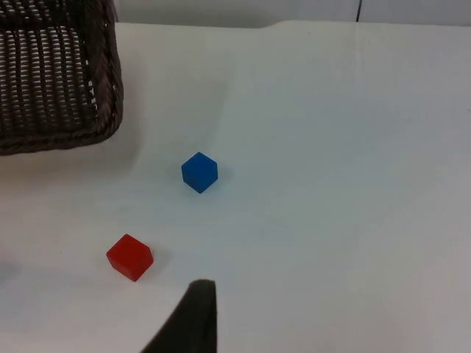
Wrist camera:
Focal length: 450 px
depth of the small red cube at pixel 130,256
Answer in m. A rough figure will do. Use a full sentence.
The distance between the lens and the small red cube at pixel 130,256 is 0.42 meters.
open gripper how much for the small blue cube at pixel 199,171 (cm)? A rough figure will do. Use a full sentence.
From the image, the width of the small blue cube at pixel 199,171 is estimated at 4 centimeters.
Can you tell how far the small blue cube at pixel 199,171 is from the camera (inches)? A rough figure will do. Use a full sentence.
In this image, the depth of the small blue cube at pixel 199,171 is roughly 19 inches.
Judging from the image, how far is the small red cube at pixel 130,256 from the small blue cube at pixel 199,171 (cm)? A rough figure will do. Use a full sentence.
Measured point to point, the small red cube at pixel 130,256 and the small blue cube at pixel 199,171 are 12 centimeters apart.
